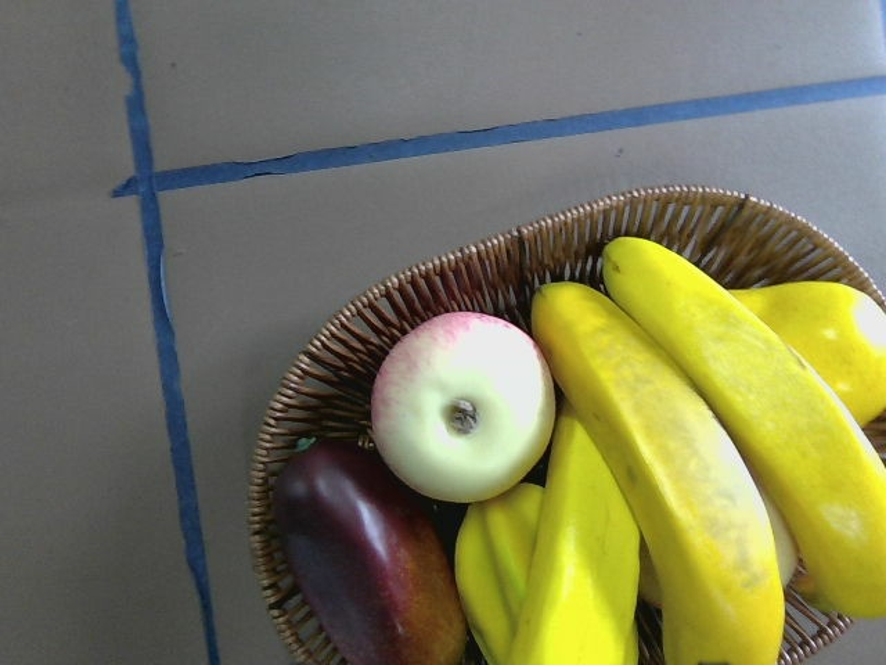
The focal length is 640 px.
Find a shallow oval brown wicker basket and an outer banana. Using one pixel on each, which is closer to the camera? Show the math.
Shallow oval brown wicker basket: at (745, 241), depth ~ 30.7 cm
Outer banana: at (681, 474), depth ~ 22.8 cm
Depths: 22.8 < 30.7
Closer to the camera: outer banana
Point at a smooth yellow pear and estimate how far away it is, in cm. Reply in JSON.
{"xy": [832, 322], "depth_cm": 26.3}
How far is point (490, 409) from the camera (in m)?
0.252
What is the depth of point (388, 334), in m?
0.304
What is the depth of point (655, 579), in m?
0.238
